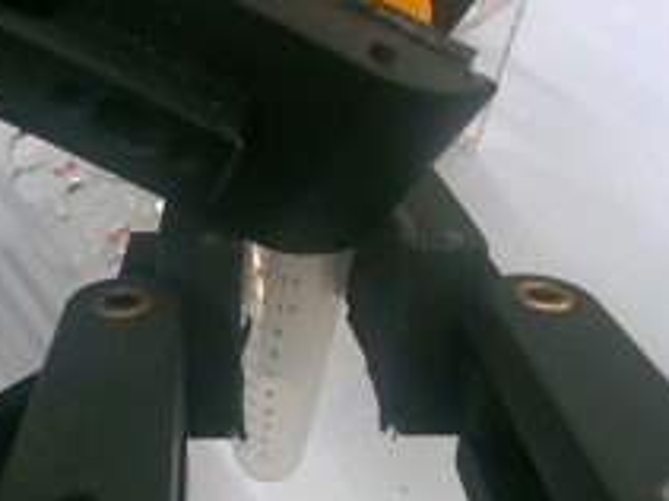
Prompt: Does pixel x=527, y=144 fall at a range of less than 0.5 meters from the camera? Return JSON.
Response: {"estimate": true}

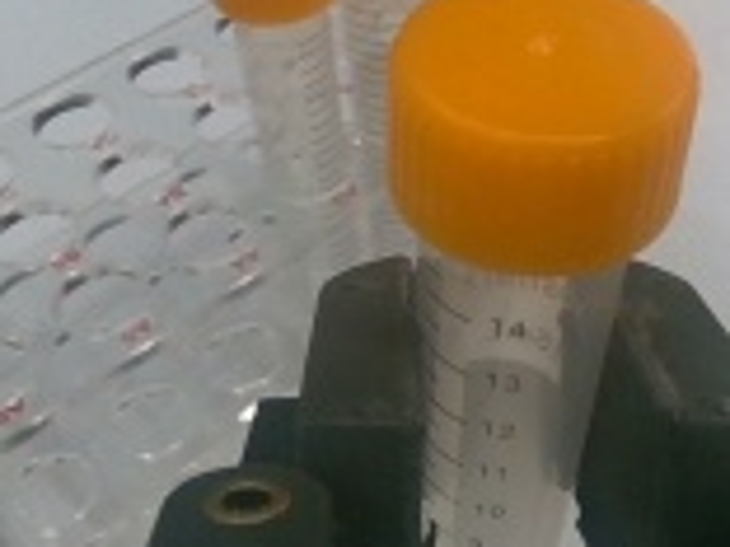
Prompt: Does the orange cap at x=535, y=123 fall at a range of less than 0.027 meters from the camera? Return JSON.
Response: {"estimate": false}

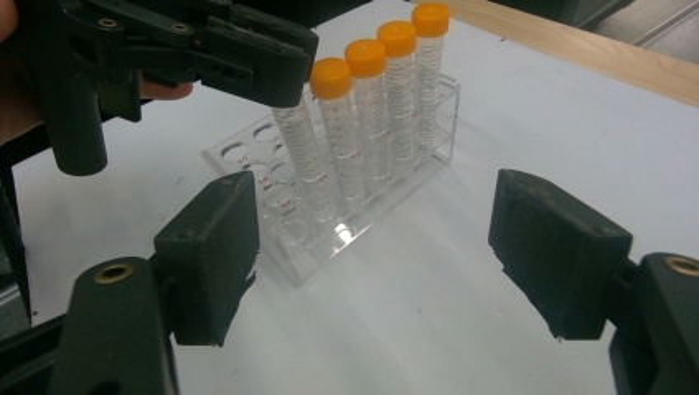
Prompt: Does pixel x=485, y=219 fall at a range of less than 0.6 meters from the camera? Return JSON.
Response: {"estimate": true}

